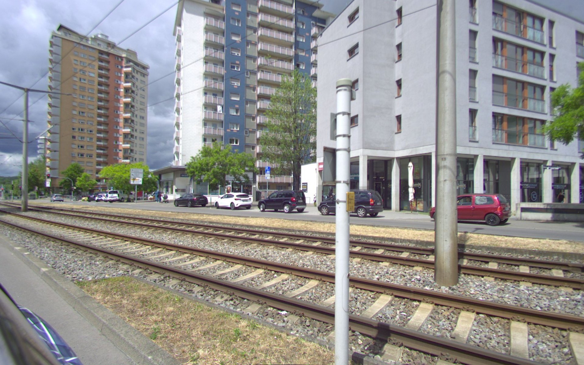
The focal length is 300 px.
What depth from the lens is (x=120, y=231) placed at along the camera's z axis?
12.4m

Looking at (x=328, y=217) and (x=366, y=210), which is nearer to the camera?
(x=366, y=210)

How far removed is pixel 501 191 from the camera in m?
26.2

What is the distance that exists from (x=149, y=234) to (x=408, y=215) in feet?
56.1

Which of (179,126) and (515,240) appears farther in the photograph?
(179,126)

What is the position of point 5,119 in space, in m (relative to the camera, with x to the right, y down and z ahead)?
(-21.62, -4.60, 23.27)

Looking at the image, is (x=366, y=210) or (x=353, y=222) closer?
(x=353, y=222)

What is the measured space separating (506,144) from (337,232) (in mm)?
19437

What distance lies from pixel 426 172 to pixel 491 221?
32.5ft

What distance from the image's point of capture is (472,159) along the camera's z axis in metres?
25.0

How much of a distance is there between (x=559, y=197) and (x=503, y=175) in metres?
5.99

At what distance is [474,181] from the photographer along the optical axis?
24.8 m

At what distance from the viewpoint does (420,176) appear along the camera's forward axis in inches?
985

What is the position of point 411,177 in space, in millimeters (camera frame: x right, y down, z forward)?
(8990, -311, 21982)

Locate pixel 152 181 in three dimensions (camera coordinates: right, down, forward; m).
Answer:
(-22.25, -0.02, 49.96)

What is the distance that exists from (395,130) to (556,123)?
45.4 ft

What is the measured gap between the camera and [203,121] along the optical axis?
55275 mm

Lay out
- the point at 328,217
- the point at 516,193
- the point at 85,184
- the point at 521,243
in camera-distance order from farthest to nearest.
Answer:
the point at 85,184
the point at 516,193
the point at 328,217
the point at 521,243

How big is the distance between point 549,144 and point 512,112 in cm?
485

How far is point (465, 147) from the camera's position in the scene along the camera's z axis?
2124 centimetres

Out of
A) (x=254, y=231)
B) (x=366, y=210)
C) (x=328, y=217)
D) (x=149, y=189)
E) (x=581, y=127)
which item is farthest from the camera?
(x=149, y=189)

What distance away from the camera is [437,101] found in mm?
5312

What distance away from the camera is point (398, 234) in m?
10.4
